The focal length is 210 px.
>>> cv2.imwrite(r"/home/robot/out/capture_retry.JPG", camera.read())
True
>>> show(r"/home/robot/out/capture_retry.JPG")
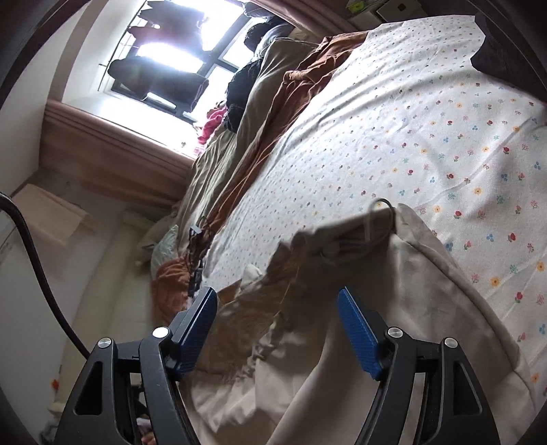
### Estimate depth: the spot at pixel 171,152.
~1.3 meters.

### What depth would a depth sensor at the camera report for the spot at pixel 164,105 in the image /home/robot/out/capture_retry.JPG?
~1.8 meters.

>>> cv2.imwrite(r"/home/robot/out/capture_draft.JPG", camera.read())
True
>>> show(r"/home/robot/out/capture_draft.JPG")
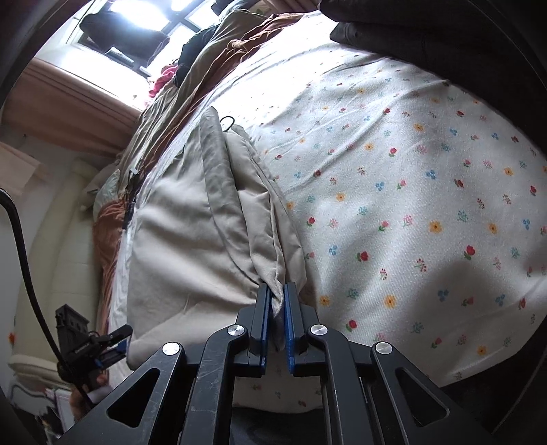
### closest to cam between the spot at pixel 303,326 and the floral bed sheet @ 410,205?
The spot at pixel 303,326.

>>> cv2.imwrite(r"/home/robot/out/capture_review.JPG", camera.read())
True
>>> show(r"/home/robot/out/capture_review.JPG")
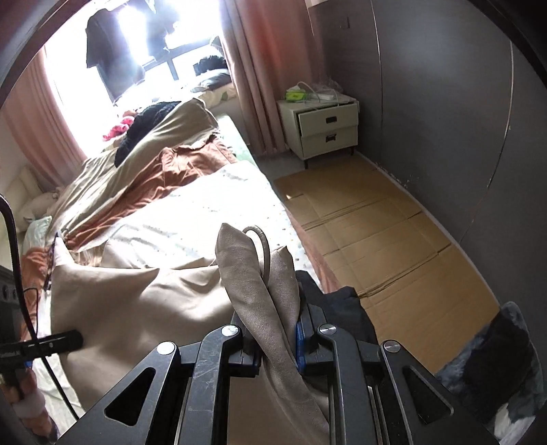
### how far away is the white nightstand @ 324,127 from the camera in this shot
~1.1 meters.

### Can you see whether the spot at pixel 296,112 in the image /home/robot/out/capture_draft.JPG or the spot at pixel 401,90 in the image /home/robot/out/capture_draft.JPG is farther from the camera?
The spot at pixel 296,112 in the image /home/robot/out/capture_draft.JPG.

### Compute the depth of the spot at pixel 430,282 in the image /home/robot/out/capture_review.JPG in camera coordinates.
~0.7 meters.

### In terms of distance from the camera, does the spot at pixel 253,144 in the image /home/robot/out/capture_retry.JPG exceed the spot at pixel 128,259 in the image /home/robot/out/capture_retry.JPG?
No.

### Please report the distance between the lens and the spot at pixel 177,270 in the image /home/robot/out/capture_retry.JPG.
~1.0 meters.

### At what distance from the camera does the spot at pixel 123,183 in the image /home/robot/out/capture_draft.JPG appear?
~1.0 meters.

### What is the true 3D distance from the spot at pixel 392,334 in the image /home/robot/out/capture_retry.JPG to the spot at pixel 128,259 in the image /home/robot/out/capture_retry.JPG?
~1.7 meters.

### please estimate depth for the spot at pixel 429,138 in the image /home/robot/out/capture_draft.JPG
~0.1 meters.

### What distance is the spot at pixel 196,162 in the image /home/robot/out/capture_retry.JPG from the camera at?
~1.4 meters.

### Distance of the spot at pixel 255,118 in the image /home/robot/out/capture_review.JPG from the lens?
~1.3 meters.

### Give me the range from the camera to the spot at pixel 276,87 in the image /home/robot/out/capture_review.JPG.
~1.2 meters.

